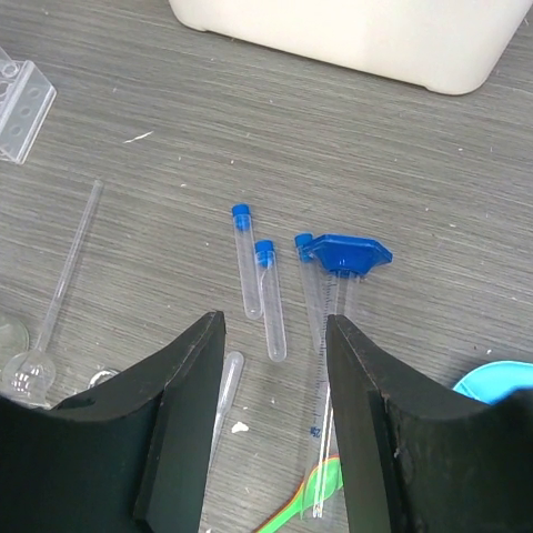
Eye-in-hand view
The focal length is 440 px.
Question: Write the position of the pipette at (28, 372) relative to the camera as x, y, z, in centimeters, using the axes x right, y down, z forward.
Answer: [-16.6, 6.7, 28.5]

Question: the fingertips are the origin. camera axes are x right, y down, z forward. where is the blue-capped test tube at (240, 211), in centimeters?
Answer: [-2.7, -6.2, 16.9]

